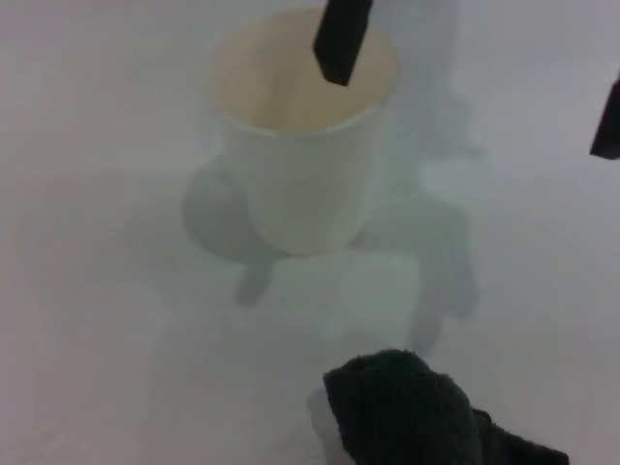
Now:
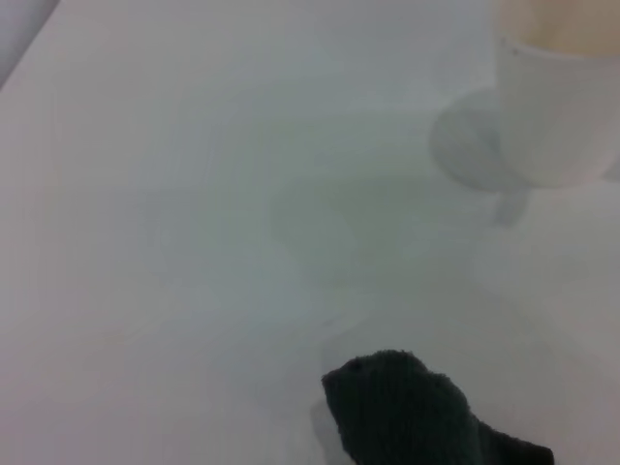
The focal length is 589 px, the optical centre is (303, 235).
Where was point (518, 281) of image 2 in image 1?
[266, 361]
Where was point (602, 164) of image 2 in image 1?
[350, 227]
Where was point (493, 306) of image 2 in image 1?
[238, 394]
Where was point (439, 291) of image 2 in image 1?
[181, 380]
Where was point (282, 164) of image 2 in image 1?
[15, 233]
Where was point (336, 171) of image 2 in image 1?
[79, 240]
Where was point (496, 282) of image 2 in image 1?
[243, 364]
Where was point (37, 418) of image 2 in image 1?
out of view
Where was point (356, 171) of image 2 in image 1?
[103, 240]
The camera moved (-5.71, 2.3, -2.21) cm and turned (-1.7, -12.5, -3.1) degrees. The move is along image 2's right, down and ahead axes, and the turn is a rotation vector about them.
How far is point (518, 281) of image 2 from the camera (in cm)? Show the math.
Match in image 1: (266, 361)
Lens distortion: small
With the camera's turn undone = (266, 361) rotated by (1.7, 12.5, 3.1) degrees = (389, 345)
Disparity in x = 389 - 518 = -129 px
Pixels from centre = 389 - 303 = 86 px
Depth = (focal length * move right - pixels from centre * move ahead) / disparity = (589 * (-5.71) - 86 * (-2.21)) / (-129) = (-3363.19 - (-190.06)) / (-129) = -3173.13 / (-129) = 24.6 cm
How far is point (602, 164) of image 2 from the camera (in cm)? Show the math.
Match in image 1: (350, 227)
Lens distortion: small
With the camera's turn undone = (350, 227) rotated by (1.7, 12.5, 3.1) degrees = (485, 215)
Disparity in x = 485 - 602 = -117 px
Pixels from centre = 485 - 303 = 182 px
Depth = (focal length * move right - pixels from centre * move ahead) / disparity = (589 * (-5.71) - 182 * (-2.21)) / (-117) = (-3363.19 - (-402.22)) / (-117) = -2960.97 / (-117) = 25.3 cm
